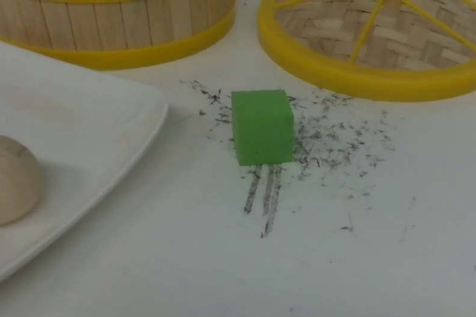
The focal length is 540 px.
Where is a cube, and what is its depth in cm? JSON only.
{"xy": [261, 111], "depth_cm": 33.2}
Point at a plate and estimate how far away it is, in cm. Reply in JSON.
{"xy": [85, 115], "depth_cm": 36.2}
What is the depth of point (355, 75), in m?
0.407
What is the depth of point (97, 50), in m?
0.408
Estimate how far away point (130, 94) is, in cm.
36.1
